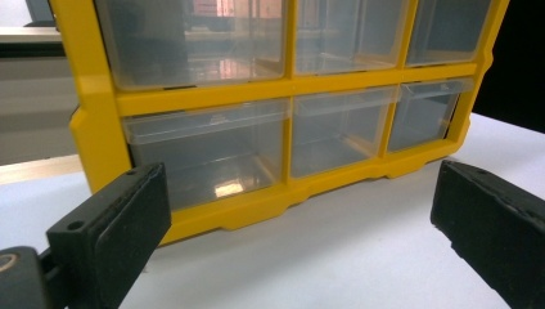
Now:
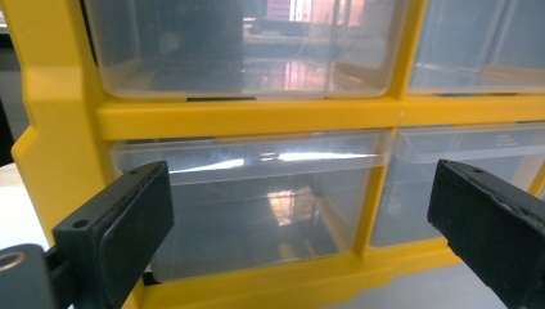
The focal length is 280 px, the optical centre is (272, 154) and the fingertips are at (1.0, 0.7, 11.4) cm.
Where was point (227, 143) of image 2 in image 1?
[192, 113]
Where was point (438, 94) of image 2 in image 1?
[315, 74]
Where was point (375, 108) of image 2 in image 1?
[278, 85]
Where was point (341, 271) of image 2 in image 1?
[274, 193]
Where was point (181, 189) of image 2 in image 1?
[168, 143]
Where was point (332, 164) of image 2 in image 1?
[257, 120]
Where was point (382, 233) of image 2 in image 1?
[297, 167]
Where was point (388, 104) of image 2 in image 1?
[285, 83]
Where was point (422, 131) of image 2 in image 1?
[308, 97]
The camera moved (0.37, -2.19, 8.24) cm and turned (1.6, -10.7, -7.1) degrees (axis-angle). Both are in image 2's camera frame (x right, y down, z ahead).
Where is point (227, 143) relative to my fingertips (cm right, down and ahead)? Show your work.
Match in image 1: (192, 113)
Lens distortion: small
Without the rotation = (192, 113) rotated by (-1.6, 10.7, 7.1) degrees = (251, 116)
Parallax in y = 116 - 143 = -27 px
Pixels from centre = 116 - 154 = -38 px
Depth = (focal length * move down - pixels from centre * move ahead) / parallax = (280 * (-2.19) - (-38) * 8.24) / (-27) = (-613.2 - (-313.12)) / (-27) = -300.08 / (-27) = 11.1 cm
Right of the camera = (x - centre x) * depth / focal length = (227 - 272) * 11.1 / 280 = -1.8 cm
Down from the camera = (y - centre y) * depth / focal length = (143 - 154) * 11.1 / 280 = -0.4 cm
From the fingertips = (right, down, depth) - fingertips = (-1.8, -0.4, 11.1) - (1.0, 0.7, 11.4) = (-2.8, -1.1, -0.3) cm
Between the fingers? maybe
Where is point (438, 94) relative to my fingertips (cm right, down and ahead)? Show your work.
Match in image 1: (315, 74)
Lens distortion: small
Without the rotation = (315, 74) rotated by (-1.6, 10.7, 7.1) degrees = (380, 88)
Parallax in x = 380 - 438 = -58 px
Pixels from centre = 380 - 272 = 108 px
Depth = (focal length * move right - pixels from centre * move ahead) / parallax = (280 * 0.37 - 108 * 8.24) / (-58) = (103.6 - 889.92) / (-58) = -786.32 / (-58) = 13.6 cm
Right of the camera = (x - centre x) * depth / focal length = (438 - 272) * 13.6 / 280 = 8.1 cm
Down from the camera = (y - centre y) * depth / focal length = (94 - 154) * 13.6 / 280 = -2.9 cm
From the fingertips = (right, down, depth) - fingertips = (8.1, -2.9, 13.6) - (1.0, 0.7, 11.4) = (7.1, -3.6, 2.2) cm
Between the fingers? no
